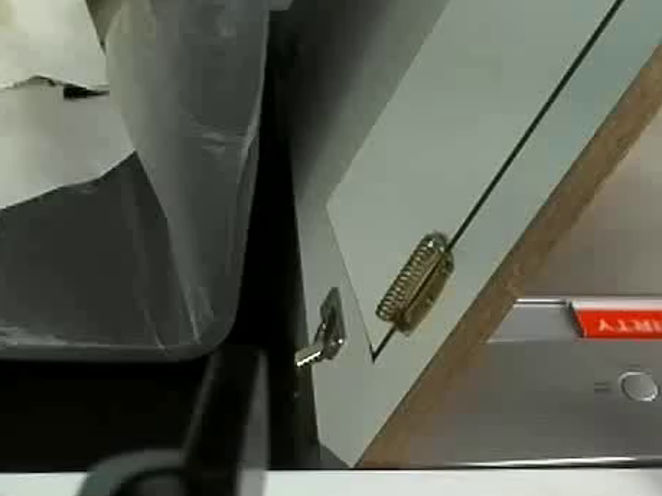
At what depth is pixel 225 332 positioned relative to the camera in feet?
2.733

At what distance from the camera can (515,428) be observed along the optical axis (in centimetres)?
55.9

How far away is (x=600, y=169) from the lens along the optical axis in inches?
18.70

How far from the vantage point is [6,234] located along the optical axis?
85.7cm

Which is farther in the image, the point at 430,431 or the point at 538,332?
the point at 538,332

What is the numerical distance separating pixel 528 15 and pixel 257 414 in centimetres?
44.9

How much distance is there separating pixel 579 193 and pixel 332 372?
208mm

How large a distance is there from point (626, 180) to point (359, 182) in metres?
0.257

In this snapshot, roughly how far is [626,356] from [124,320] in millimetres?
397

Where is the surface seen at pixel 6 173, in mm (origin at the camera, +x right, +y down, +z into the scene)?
(-269, -61, 886)

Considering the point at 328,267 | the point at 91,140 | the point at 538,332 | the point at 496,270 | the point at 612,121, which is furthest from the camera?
the point at 91,140

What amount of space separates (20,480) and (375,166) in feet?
0.932

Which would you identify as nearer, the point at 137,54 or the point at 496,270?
the point at 496,270

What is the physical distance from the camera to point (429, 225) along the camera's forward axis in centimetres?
56.9

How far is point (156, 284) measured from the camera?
855 mm

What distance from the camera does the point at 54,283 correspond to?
0.838 meters

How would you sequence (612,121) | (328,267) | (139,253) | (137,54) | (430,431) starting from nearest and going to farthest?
(612,121), (430,431), (328,267), (137,54), (139,253)

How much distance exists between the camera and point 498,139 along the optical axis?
537 millimetres

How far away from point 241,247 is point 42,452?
0.222 m

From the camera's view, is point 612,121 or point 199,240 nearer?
point 612,121

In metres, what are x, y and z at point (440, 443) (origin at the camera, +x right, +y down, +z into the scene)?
(0.057, 0.102, 0.548)

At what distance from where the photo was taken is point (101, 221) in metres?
0.883

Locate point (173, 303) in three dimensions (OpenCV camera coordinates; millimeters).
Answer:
(-125, 45, 846)
